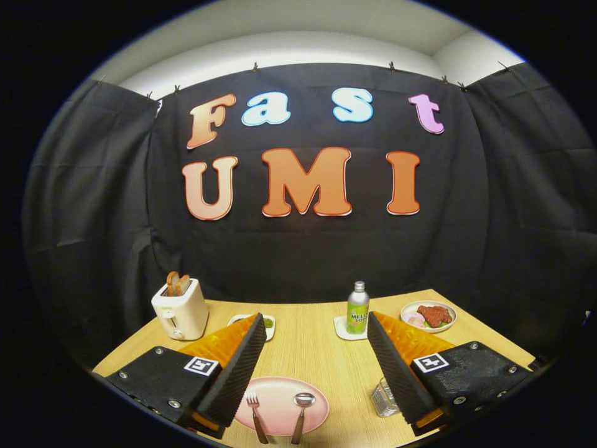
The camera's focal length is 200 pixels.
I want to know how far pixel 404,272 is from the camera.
Depth: 0.764 m.
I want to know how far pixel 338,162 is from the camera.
Depth: 0.741 m.
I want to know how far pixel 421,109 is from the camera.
Depth: 0.686 m.
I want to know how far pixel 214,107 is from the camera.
Depth: 0.781 m.
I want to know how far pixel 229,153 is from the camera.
Depth: 0.785 m.
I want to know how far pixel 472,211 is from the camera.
Depth: 0.708 m.
